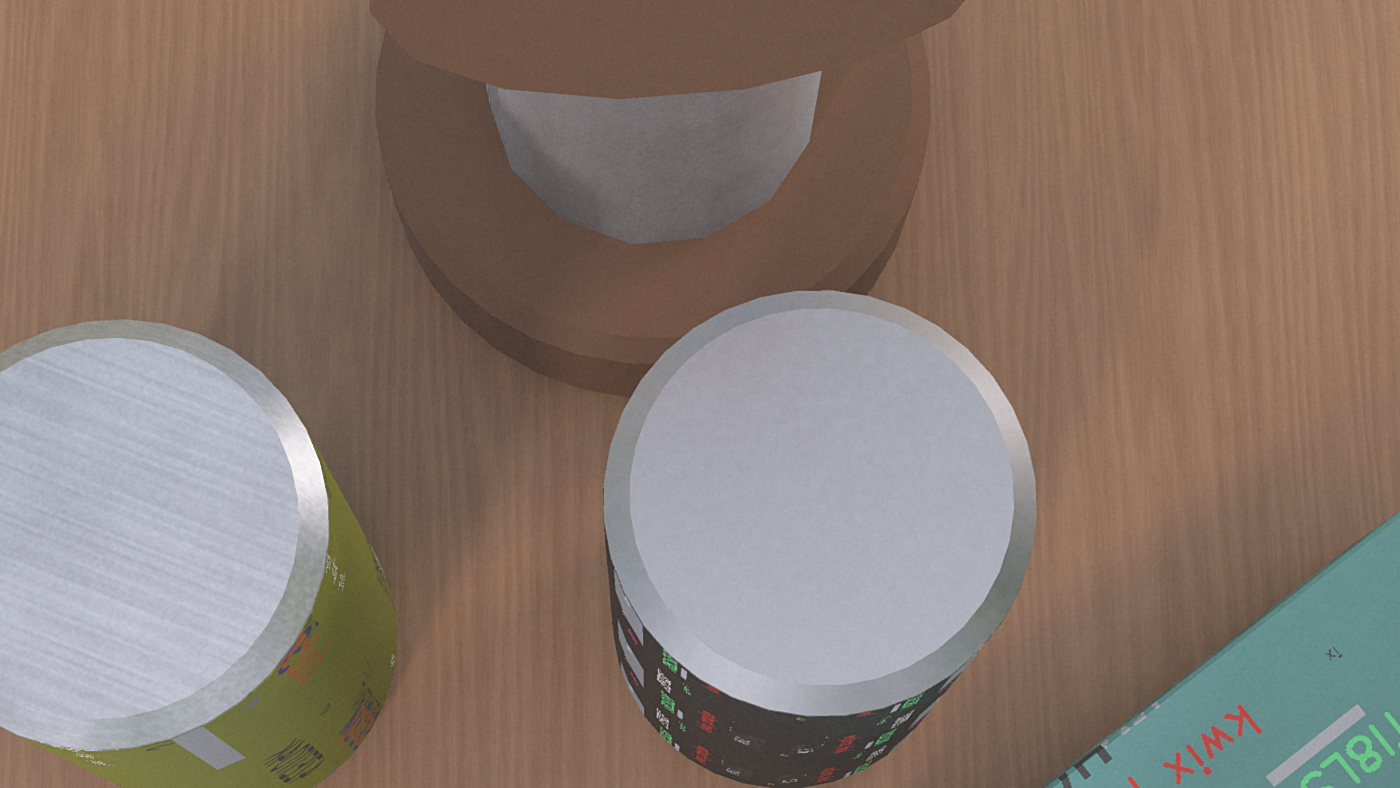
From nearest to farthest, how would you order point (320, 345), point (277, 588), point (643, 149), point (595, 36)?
point (595, 36)
point (277, 588)
point (643, 149)
point (320, 345)

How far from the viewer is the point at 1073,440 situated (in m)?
0.532

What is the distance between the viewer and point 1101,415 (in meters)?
0.533

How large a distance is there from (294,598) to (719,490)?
65mm

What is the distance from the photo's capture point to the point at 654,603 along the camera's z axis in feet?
1.314

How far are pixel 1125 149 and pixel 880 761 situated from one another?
13.5 cm

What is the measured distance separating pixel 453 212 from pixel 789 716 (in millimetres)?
143

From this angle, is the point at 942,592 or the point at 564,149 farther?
the point at 564,149

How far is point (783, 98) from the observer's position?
0.451m

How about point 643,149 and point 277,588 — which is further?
point 643,149

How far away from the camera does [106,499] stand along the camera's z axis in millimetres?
401

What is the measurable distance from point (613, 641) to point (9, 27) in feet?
0.581

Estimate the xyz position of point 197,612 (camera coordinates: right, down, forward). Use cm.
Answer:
(-7.5, 3.2, 39.8)

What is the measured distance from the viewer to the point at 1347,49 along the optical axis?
0.553 m

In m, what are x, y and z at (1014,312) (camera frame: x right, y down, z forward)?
(0.063, -0.016, 0.538)

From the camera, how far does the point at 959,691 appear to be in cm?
52.0

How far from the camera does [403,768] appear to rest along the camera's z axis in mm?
514
